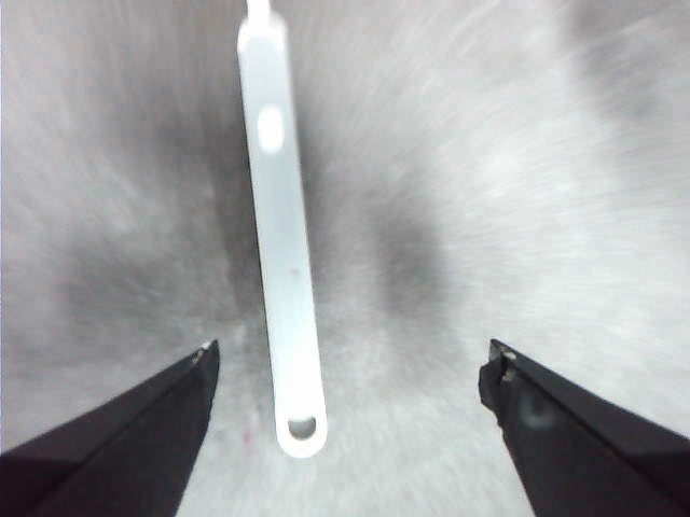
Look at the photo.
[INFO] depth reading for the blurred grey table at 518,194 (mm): 238
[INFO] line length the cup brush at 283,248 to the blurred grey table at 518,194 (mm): 122
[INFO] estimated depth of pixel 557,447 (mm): 96
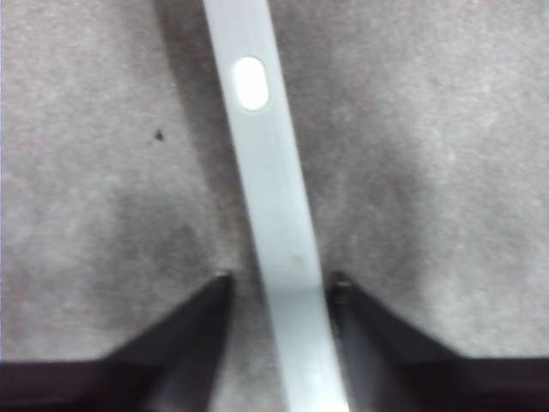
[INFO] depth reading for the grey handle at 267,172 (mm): 116
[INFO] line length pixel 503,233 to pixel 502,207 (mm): 10
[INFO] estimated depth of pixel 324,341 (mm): 118
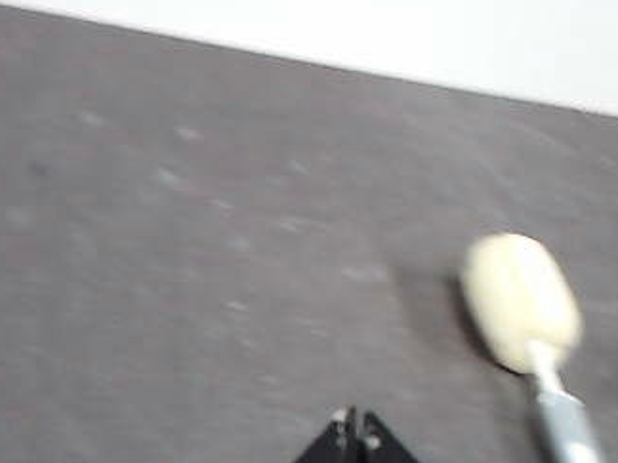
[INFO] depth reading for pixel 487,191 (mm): 659
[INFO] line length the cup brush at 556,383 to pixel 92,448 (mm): 227
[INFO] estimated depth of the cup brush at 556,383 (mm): 431
